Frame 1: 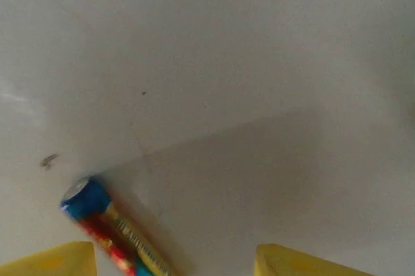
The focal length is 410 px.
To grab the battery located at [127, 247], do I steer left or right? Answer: Left
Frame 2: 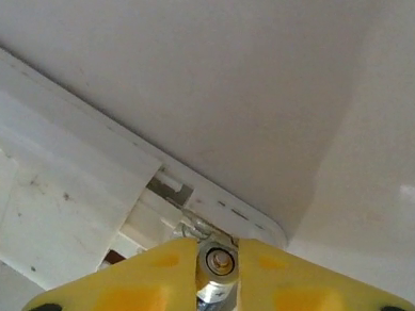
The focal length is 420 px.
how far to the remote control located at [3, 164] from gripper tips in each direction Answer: 49 mm to the left; 19 mm up; 9 mm forward
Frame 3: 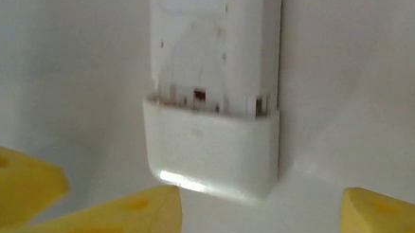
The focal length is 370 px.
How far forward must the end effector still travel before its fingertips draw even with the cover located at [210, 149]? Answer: 39 mm
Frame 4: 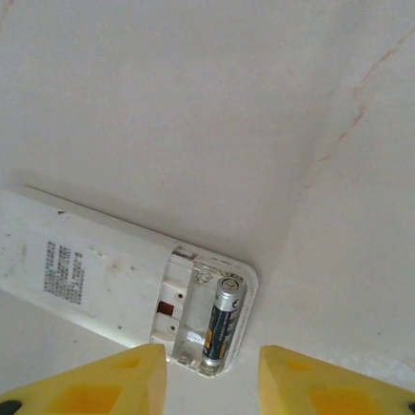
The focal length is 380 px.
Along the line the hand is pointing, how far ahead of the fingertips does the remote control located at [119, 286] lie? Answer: 61 mm
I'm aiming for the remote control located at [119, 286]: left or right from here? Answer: Left
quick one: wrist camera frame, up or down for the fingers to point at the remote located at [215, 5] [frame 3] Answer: Up
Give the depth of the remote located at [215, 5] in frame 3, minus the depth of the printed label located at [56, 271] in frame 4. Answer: -43 mm
